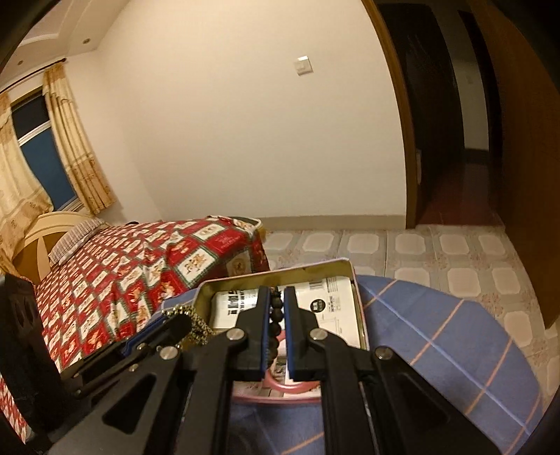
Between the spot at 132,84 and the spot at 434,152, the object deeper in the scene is the spot at 434,152.
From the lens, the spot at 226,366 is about 6.2 cm away.
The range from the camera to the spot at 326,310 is 23.9 cm.
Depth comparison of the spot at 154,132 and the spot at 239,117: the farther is the spot at 154,132.
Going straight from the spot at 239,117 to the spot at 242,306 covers 125.4 cm.
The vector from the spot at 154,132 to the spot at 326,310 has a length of 197.3 cm.
